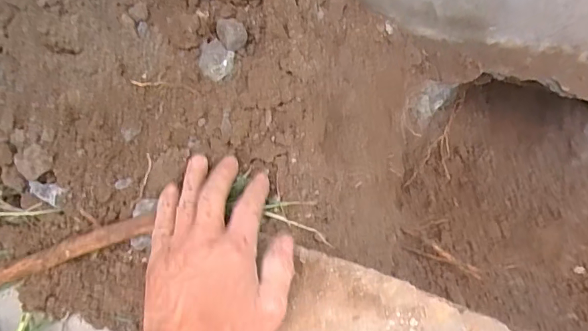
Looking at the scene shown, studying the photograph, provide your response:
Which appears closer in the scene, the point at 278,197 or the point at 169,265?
the point at 169,265

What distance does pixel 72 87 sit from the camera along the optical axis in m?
0.379

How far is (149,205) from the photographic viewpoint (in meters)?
0.375

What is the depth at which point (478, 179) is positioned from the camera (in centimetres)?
66.5

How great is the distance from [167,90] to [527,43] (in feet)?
1.176

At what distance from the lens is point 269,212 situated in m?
0.376

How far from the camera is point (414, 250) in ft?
1.750

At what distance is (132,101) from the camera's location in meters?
0.394

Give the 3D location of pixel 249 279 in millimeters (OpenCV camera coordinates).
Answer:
(-31, 79, 308)

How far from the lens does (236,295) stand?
0.296m

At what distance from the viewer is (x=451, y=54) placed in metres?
0.499

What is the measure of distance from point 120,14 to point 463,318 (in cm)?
38.4

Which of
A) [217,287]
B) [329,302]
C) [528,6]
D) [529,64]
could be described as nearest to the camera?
[217,287]

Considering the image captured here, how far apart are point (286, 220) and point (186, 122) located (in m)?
0.129

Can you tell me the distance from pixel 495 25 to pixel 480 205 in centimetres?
28.1

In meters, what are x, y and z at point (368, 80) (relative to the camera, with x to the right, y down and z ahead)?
(0.082, -0.093, 0.485)

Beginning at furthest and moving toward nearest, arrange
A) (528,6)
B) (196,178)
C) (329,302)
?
(528,6) → (196,178) → (329,302)

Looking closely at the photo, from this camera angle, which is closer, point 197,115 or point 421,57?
point 197,115

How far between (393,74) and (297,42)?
136mm

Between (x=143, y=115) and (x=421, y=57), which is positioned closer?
(x=143, y=115)

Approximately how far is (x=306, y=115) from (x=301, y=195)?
74 mm

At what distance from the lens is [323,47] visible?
0.439 m

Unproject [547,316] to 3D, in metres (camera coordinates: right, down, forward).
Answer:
(0.280, 0.166, 0.491)
